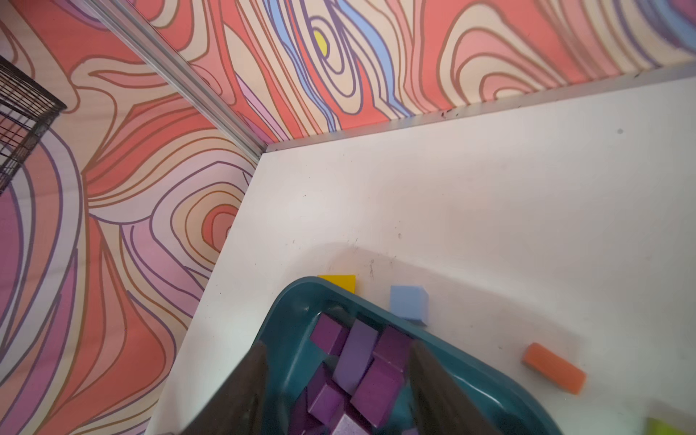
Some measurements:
The sideways correction needed to align the end effector with the blue cube near (409,296) is 70 millimeters right.
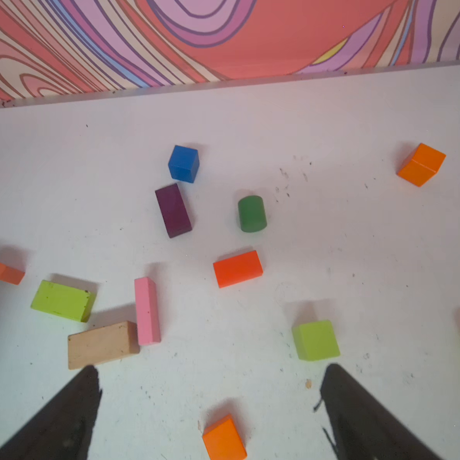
The sideways correction needed to align the end effector with the purple brick near (175,215) is 45 millimeters left.
